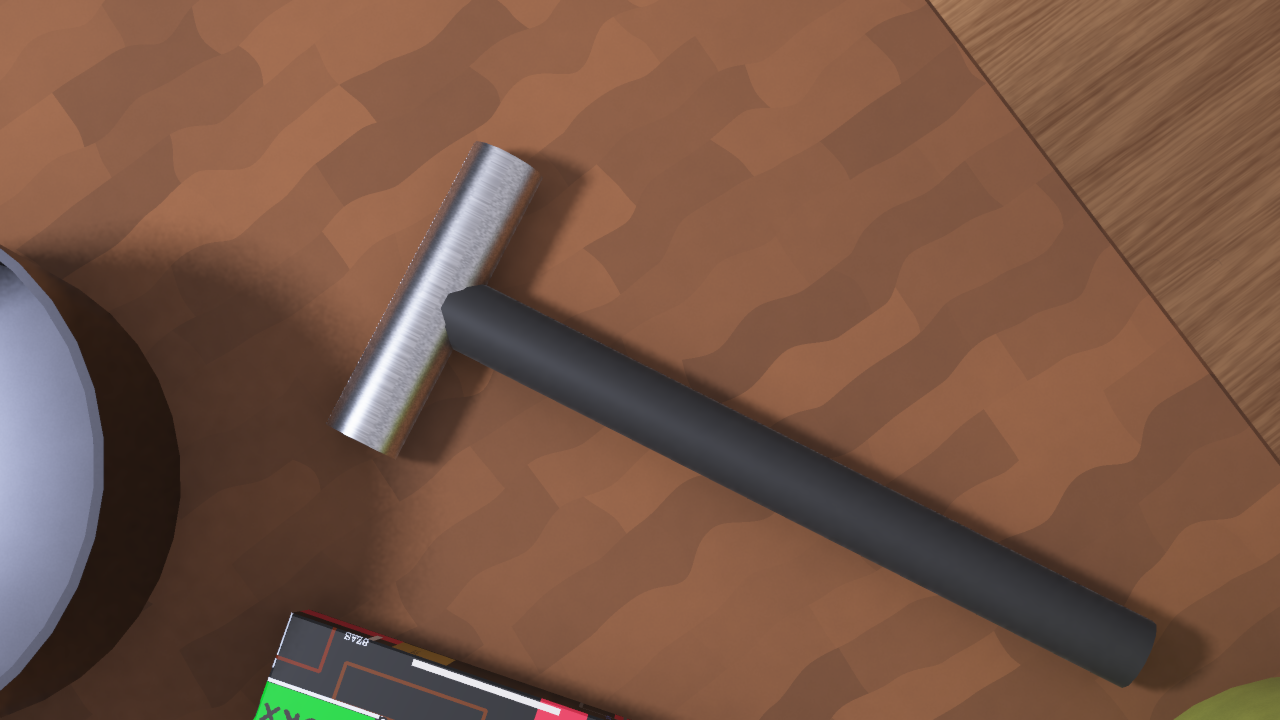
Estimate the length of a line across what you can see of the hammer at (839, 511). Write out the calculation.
Real span ≈ 27.9 cm
Endpoints: (401, 280), (1140, 670)
Span in the image = √((1140 - 401)² + (670 - 280)²) = 836 px
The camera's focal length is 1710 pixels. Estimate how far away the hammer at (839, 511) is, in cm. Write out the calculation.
Distance from the camera = focal length · real span / span in the image = 1710 · 27.9 / 836 = 57.1 cm
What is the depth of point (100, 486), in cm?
50.1
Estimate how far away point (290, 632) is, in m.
0.559
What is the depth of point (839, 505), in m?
0.571
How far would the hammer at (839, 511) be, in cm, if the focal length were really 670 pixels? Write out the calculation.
Distance from the camera = focal length · real span / span in the image = 670 · 27.9 / 836 = 22.4 cm
